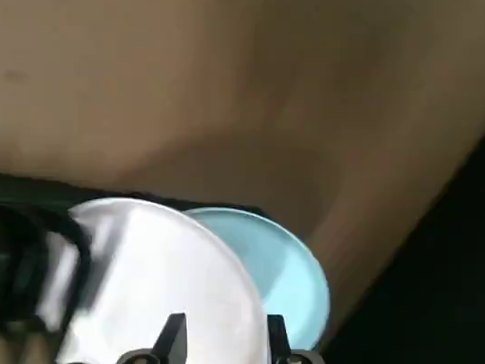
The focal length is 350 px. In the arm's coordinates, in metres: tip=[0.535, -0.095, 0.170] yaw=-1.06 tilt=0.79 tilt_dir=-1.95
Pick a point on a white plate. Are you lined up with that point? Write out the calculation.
White plate: pixel (161, 265)
Where the gripper would land, going straight down: (120, 163)
Error right in the image ≈ 0.000 m
Error up in the image ≈ -0.063 m
Image right, in the arm's axes = (cos(yaw), sin(yaw)) = (cos(-1.06), sin(-1.06)) = (0.489, -0.872)
Image up, in the arm's axes = (-sin(yaw), cos(yaw)) = (0.872, 0.489)
Move = error right * image right + error up * image up = 0.000 * (0.489, -0.872) + (-0.063) * (0.872, 0.489) = (-0.055, -0.031) m
New position = tip + move = (0.535, -0.095) + (-0.055, -0.031) = (0.480, -0.126) m
Distance to move = sqrt((-0.055)^2 + (-0.031)^2) = 0.063 m
Lined up (within 0.02 m)? 0.063 >= 0.02, so no
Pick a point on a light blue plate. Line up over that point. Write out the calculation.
Light blue plate: pixel (287, 274)
Where the gripper would land, going straight down: (120, 163)
Error right in the image ≈ 0.105 m
Error up in the image ≈ -0.116 m
Image right, in the arm's axes = (cos(yaw), sin(yaw)) = (cos(-1.06), sin(-1.06)) = (0.489, -0.872)
Image up, in the arm's axes = (-sin(yaw), cos(yaw)) = (0.872, 0.489)
Move = error right * image right + error up * image up = 0.105 * (0.489, -0.872) + (-0.116) * (0.872, 0.489) = (-0.050, -0.148) m
New position = tip + move = (0.535, -0.095) + (-0.050, -0.148) = (0.485, -0.243) m
Distance to move = sqrt((-0.050)^2 + (-0.148)^2) = 0.156 m
Lined up before moving (within 0.02 m)? 0.156 >= 0.02, so no
